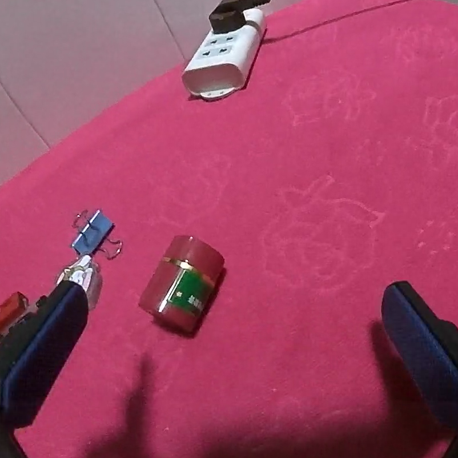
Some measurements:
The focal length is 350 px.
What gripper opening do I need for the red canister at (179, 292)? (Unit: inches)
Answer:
1.1 inches
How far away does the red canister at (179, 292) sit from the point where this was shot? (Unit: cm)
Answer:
14.4 centimetres
